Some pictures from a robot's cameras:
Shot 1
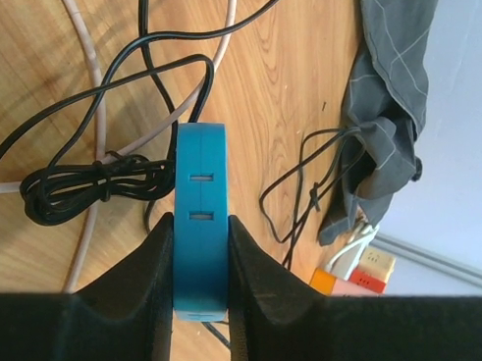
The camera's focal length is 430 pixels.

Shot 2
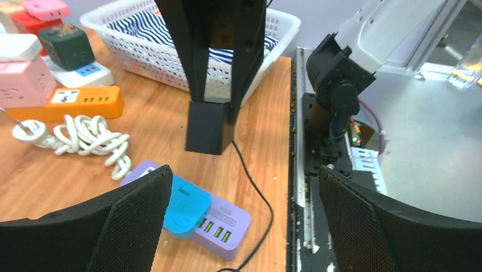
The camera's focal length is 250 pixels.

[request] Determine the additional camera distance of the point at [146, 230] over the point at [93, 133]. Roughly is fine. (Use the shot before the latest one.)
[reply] 5 cm behind.
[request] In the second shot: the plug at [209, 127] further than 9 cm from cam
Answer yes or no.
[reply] Yes
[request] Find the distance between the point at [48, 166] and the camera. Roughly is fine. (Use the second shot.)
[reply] 33 cm from the camera.
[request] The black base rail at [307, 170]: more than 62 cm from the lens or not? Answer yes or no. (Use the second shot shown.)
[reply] No
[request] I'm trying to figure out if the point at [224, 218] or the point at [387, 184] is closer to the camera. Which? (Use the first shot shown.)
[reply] Pretty sure it's the point at [224, 218].
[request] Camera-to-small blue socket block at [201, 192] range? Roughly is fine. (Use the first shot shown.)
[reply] Depth: 13 cm.
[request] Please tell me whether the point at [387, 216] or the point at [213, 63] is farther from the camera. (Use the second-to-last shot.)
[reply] The point at [387, 216], it's more distant.
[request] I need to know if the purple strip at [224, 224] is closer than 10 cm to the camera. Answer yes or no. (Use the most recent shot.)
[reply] No
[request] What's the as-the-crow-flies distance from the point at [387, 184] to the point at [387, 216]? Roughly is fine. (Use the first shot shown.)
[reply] Somewhere around 55 cm.
